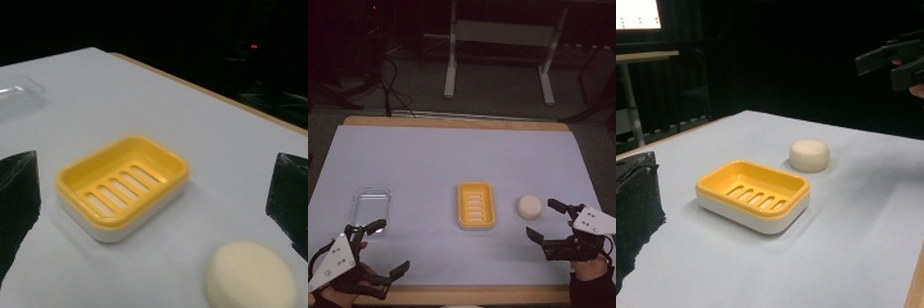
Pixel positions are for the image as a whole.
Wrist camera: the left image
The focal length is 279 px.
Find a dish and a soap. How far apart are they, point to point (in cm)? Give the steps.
Dish: pixel (123, 184), depth ~ 31.6 cm
Soap: pixel (249, 280), depth ~ 19.8 cm
Difference across the image ~ 10.7 cm
Depth difference = 31.6 - 19.8 = 11.8 cm
Distance = sqrt(difference across the image**2 + depth difference**2) = sqrt(10.7**2 + 11.8**2) = 15.9 cm
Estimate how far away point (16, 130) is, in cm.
40.9
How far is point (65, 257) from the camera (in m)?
0.251
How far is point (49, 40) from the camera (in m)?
0.762
